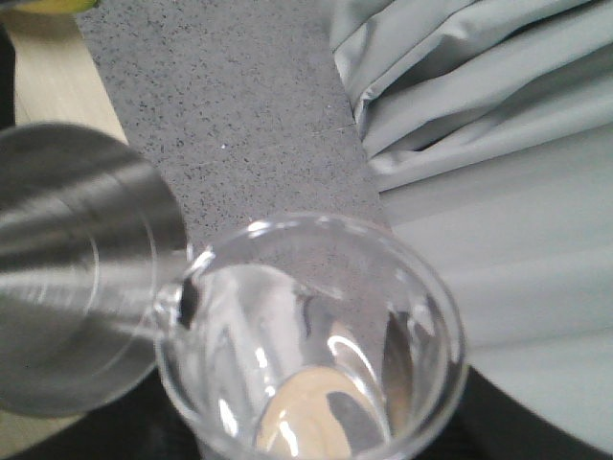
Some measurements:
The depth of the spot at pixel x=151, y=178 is 92 mm.
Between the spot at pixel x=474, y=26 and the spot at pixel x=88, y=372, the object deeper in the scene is the spot at pixel x=474, y=26.
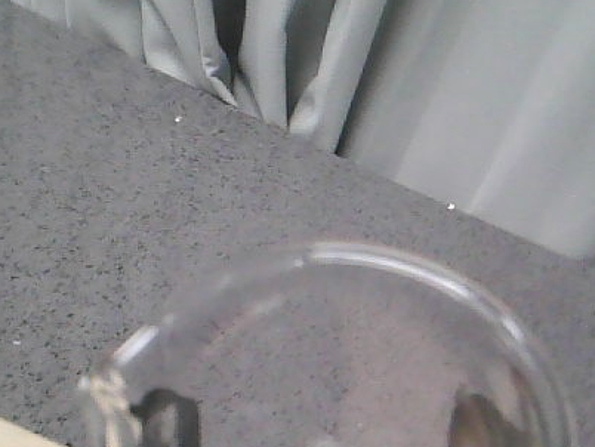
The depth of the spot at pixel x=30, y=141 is 476 mm.
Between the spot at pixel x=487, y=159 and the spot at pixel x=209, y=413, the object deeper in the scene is the spot at pixel x=487, y=159.
